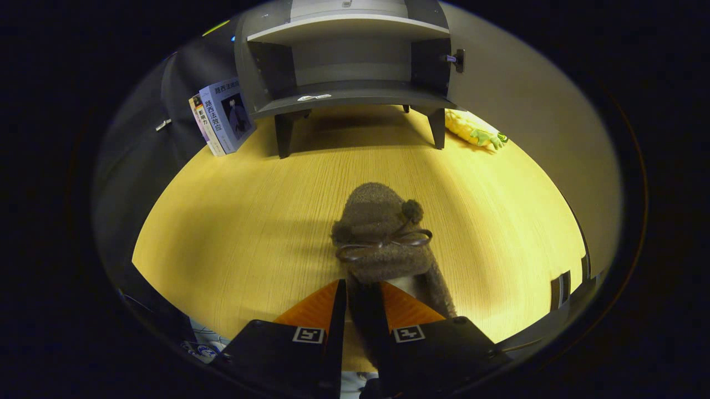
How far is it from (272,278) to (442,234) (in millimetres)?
220

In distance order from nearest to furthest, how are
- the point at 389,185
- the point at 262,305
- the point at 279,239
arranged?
the point at 262,305, the point at 279,239, the point at 389,185

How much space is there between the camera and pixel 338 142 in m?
0.359

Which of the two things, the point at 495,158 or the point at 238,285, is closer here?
the point at 238,285

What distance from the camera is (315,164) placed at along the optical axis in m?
0.314

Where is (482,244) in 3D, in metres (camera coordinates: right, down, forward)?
(0.162, 0.056, 0.195)

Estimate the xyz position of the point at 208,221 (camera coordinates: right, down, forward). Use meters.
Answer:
(-0.268, 0.031, 0.241)

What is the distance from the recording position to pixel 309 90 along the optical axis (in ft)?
1.031

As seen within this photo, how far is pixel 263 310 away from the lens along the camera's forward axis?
159mm

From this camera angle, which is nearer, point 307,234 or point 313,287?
point 313,287

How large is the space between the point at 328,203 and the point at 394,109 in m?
0.440

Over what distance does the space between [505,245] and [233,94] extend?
713mm

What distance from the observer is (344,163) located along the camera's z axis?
0.312m

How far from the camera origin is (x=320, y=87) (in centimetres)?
32.2

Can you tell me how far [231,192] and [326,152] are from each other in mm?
209

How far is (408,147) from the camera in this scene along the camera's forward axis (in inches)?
13.47

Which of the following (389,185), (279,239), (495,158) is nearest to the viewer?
(279,239)

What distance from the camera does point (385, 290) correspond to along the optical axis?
0.117 meters

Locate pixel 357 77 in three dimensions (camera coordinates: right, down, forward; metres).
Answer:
(-0.005, -0.446, 0.412)

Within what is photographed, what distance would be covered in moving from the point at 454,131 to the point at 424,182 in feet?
0.755

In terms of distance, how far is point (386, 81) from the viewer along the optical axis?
0.364 m

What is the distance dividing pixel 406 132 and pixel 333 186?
0.808 ft
